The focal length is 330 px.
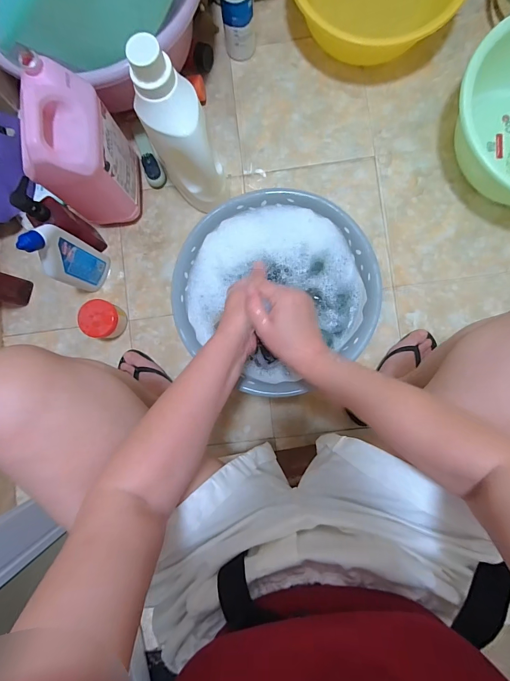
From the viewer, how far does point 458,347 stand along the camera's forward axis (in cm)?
34.5

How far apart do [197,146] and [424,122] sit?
1.556 ft

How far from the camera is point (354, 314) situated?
18.85 inches

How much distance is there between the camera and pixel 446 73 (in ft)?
2.15

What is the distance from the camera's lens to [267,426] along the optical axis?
66.3 cm

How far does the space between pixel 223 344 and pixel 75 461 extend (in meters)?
0.17

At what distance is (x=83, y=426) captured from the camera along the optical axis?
0.985 ft

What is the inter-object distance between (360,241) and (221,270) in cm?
20.2

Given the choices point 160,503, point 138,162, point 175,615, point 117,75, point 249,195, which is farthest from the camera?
point 138,162

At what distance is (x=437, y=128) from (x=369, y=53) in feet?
0.64

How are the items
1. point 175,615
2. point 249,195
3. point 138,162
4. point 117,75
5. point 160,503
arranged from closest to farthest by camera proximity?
point 160,503 → point 175,615 → point 249,195 → point 117,75 → point 138,162

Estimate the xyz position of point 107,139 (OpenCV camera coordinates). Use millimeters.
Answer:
(-239, -325, 531)

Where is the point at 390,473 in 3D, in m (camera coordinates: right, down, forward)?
(0.154, 0.151, 0.372)

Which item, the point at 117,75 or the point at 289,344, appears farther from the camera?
the point at 117,75

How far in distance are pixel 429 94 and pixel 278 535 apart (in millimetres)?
846

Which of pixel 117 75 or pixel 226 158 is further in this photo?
pixel 226 158

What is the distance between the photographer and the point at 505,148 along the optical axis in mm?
648

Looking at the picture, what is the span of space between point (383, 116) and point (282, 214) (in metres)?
0.38

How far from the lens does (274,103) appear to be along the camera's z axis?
673 millimetres

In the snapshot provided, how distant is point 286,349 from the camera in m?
0.35

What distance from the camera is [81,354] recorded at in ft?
2.14

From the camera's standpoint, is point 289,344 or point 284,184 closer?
point 289,344

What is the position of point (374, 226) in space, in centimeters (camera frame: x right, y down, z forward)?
(24.7, -23.6, 68.0)
